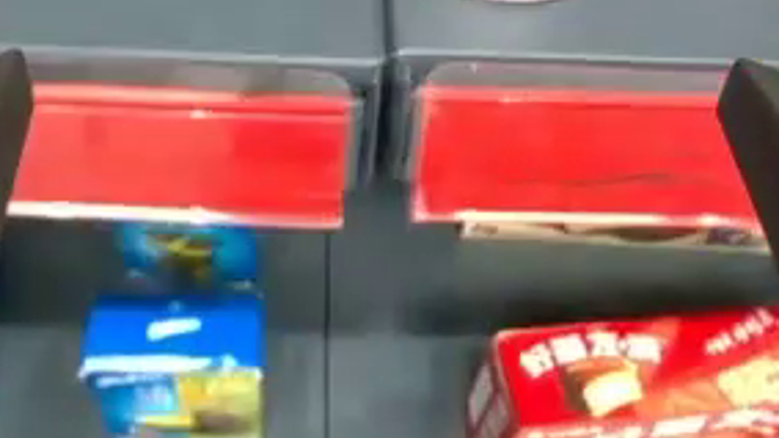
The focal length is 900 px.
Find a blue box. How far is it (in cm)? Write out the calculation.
Location: (172, 345)
Endpoints: (81, 367), (262, 367)
Size in the image = 262 - 81 = 181 px
Physical size ≈ 9.8 cm
Distance = focal length × physical size / size in the image = 900 × 9.8 / 181 = 48.7 cm
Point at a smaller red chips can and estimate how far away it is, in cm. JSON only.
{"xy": [612, 398], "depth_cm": 49.4}
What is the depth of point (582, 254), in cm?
66.6
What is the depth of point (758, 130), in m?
0.115
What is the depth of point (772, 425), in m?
0.528
